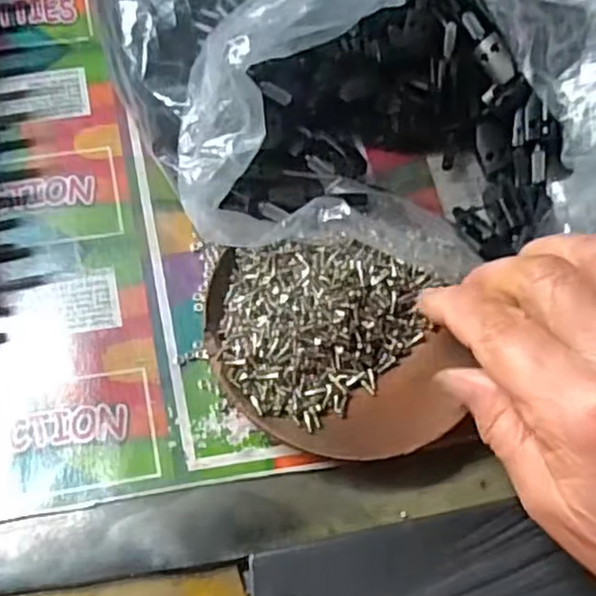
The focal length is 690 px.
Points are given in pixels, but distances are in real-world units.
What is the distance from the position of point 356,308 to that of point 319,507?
3.17 inches

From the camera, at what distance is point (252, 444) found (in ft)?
0.88

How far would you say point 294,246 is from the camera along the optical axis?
293mm

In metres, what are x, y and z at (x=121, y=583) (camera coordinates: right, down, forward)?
(-0.066, 0.107, 0.240)

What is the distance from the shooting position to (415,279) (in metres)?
0.29

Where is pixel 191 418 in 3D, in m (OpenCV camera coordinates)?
(-0.044, 0.050, 0.272)

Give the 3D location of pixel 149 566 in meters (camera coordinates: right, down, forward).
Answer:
(-0.056, 0.101, 0.240)

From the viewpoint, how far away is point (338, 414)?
27.1 cm

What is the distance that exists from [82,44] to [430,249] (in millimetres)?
203

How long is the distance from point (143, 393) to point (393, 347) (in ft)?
0.34

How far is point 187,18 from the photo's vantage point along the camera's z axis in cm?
29.7

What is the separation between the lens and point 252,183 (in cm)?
29.9

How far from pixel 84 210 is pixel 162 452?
0.12 meters

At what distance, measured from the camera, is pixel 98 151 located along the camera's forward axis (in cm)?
32.8

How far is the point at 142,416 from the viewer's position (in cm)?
27.0

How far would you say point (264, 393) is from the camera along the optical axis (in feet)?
0.87

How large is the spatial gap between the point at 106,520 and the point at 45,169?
168 millimetres
